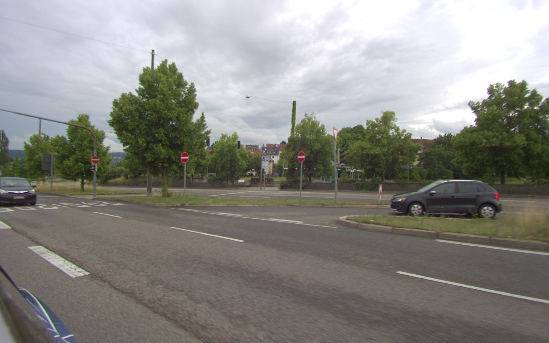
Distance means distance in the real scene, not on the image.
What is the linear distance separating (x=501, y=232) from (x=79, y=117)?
122 feet

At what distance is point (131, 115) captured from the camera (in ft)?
59.1

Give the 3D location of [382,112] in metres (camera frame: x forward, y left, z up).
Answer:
(31.98, -12.57, 6.35)

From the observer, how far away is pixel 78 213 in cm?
1285

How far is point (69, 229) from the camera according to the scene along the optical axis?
8.45 metres

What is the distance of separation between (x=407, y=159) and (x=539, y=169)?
33.2 ft

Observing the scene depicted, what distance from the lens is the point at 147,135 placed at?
19.1m

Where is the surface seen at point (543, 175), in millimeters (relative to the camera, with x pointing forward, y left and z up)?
(23195, -22222, -431)

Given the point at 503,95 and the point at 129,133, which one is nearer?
the point at 129,133

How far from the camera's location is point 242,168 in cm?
4513

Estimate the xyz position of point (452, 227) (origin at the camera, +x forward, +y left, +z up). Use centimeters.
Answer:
(772, -493, -150)

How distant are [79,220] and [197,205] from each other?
20.5ft

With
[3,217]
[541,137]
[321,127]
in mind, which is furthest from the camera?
[321,127]

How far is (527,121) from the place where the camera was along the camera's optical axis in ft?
73.6

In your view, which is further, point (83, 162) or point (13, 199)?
point (83, 162)

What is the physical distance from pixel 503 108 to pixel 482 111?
2.78 metres

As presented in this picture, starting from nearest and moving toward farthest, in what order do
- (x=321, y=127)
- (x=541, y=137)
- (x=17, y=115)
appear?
1. (x=17, y=115)
2. (x=541, y=137)
3. (x=321, y=127)

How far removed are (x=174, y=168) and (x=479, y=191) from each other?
1695cm

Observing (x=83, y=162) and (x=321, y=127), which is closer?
(x=83, y=162)

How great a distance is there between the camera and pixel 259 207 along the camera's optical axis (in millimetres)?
15439

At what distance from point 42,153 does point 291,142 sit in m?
36.6

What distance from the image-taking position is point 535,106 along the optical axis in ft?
75.5

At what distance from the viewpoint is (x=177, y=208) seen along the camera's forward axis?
49.3 feet
